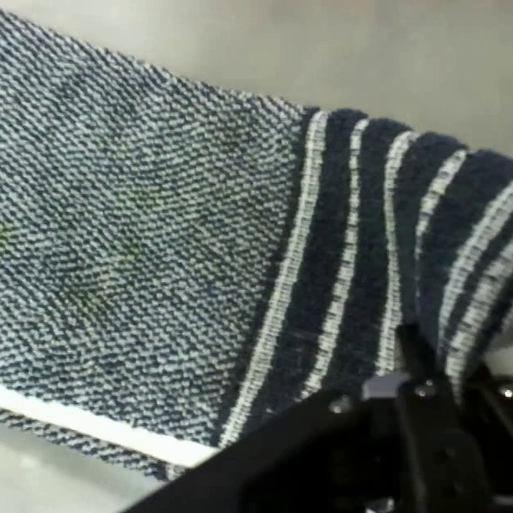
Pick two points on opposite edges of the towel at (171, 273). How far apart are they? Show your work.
Real size ≈ 14.2 cm
Edges: (117, 462), (225, 89)
Size in the image = √((225 - 117)² + (462 - 89)²) = 388 px
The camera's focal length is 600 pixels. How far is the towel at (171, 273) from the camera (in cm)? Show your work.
Distance = focal length · real size / size in the image = 600 · 14.2 / 388 = 22.0 cm
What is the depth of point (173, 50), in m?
0.241
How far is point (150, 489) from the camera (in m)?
0.235
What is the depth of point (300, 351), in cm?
21.2
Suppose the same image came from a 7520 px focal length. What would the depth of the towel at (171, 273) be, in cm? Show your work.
Distance = focal length · real size / size in the image = 7520 · 14.2 / 388 = 275.2 cm
